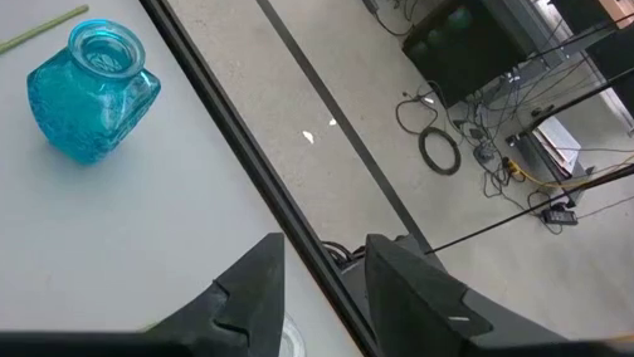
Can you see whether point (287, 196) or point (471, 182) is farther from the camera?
point (471, 182)
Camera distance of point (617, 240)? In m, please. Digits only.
2.92
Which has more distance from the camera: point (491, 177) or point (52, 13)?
point (491, 177)
